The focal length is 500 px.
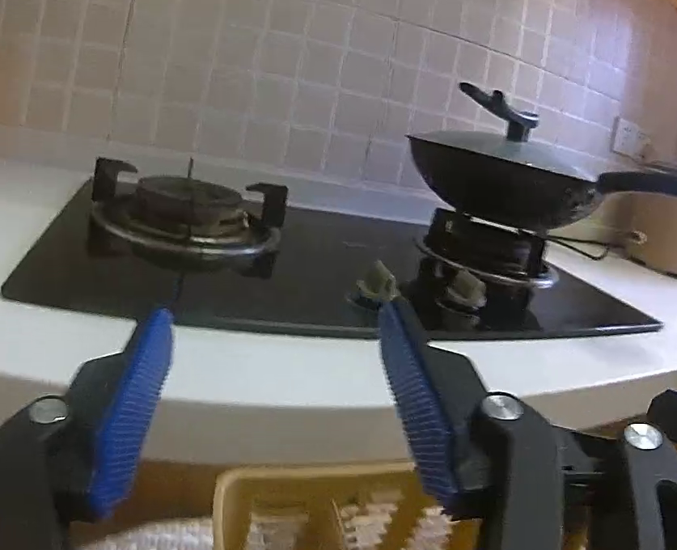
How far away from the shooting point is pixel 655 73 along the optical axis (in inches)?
42.27

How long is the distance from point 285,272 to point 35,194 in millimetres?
339

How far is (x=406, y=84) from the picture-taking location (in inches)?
34.09

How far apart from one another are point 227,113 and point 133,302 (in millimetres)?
522

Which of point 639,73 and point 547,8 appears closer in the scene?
point 547,8

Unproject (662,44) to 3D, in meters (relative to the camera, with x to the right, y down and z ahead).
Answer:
(0.920, -0.572, 1.052)

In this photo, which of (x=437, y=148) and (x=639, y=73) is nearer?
(x=437, y=148)

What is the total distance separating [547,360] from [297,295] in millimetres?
240

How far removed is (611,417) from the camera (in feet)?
1.401

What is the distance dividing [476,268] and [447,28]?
501mm

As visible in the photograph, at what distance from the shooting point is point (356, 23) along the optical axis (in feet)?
2.603

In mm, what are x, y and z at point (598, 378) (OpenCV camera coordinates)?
(239, 102, 407)

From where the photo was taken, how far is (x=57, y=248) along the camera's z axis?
39.8 cm

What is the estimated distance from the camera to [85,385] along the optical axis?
3.40 inches

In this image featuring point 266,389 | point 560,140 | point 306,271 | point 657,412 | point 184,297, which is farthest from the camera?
point 560,140

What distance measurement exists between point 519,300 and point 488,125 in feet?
1.687

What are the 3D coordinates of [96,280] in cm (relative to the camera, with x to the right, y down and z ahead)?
(-19.2, 0.9, 36.7)

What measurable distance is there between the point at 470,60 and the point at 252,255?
644 mm

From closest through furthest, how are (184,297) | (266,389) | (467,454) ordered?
(467,454) → (266,389) → (184,297)

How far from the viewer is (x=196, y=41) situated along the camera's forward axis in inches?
28.44

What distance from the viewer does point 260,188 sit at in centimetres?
58.0

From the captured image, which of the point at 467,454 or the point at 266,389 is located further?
the point at 266,389

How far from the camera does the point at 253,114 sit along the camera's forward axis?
79.9cm
